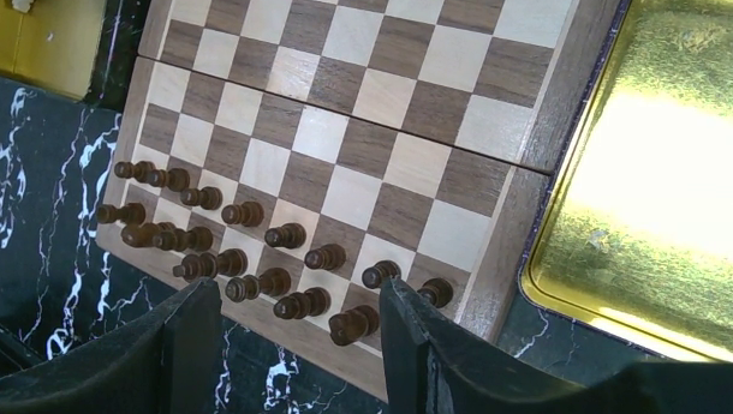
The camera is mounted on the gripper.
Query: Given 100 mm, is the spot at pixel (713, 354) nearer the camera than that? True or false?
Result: False.
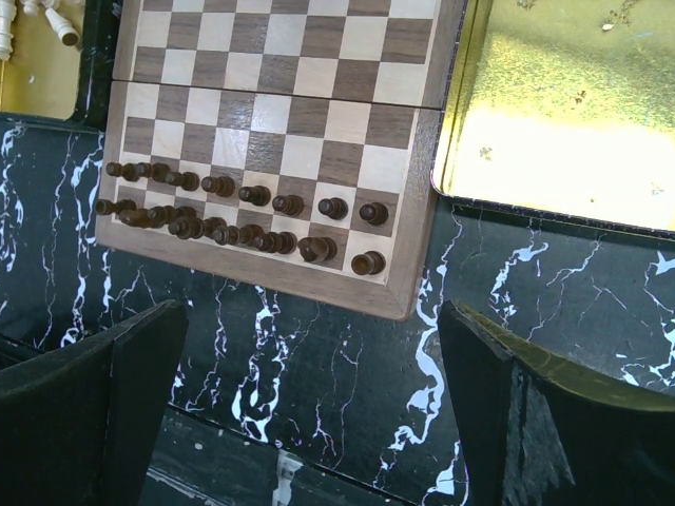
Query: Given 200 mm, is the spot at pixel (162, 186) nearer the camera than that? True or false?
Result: False.
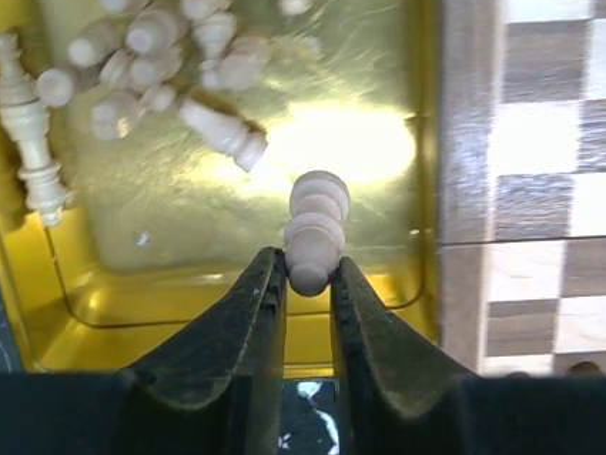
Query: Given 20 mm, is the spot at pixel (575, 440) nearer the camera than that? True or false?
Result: False.
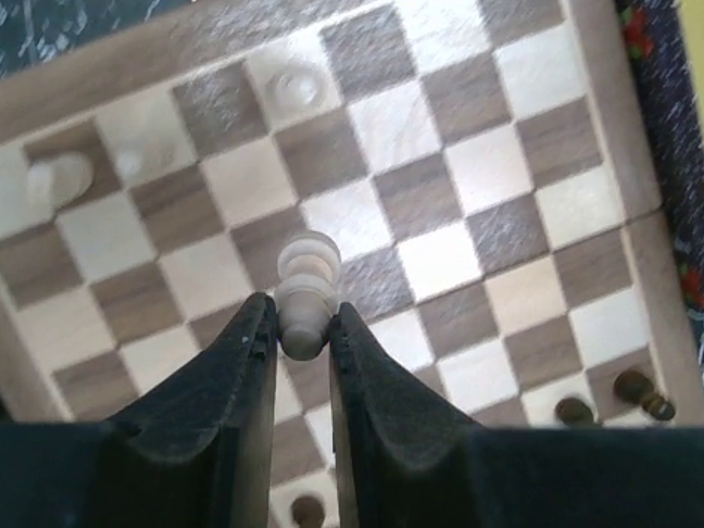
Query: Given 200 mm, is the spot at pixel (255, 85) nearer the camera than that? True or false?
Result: False.
